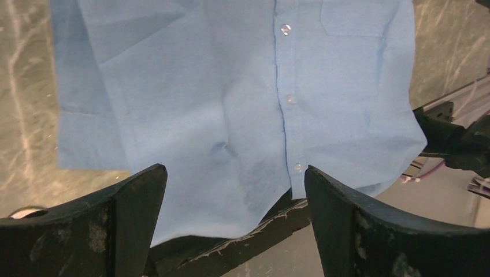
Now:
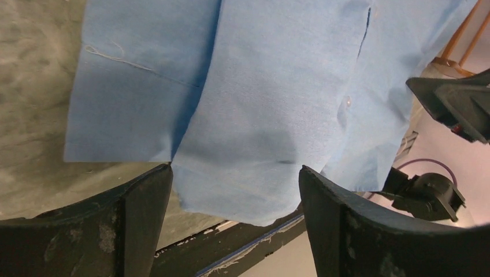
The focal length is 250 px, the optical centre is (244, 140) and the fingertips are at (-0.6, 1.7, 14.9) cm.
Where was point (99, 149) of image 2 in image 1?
[86, 161]
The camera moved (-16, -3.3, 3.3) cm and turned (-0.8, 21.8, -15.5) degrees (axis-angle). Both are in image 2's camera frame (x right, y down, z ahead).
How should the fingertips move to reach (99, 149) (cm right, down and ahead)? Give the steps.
In image 1: (86, 161)
Lens distortion: small
Without the rotation = (86, 161) rotated by (0.8, -21.8, 15.5) degrees = (-99, 87)
Shift in x = -99 − 99 = -198 px
Pixels from centre = -99 − 244 = -343 px
Depth = (focal length × move right − pixels from centre × move ahead) / shift = (250 × (-16) − (-343) × 3.3) / (-198) = (-4000 − (-1131.9)) / (-198) = -2868.1 / (-198) = 14.5 cm
Right of the camera = (x − centre x) × depth / focal length = (99 − 244) × 14.5 / 250 = -8.4 cm
Down from the camera = (y − centre y) × depth / focal length = (149 − 140) × 14.5 / 250 = 0.5 cm
From the fingertips = (right, down, depth) − fingertips = (-8.4, 0.5, 14.5) − (-0.6, 1.7, 14.9) = (-7.8, -1.2, -0.4) cm
Between the fingers? no
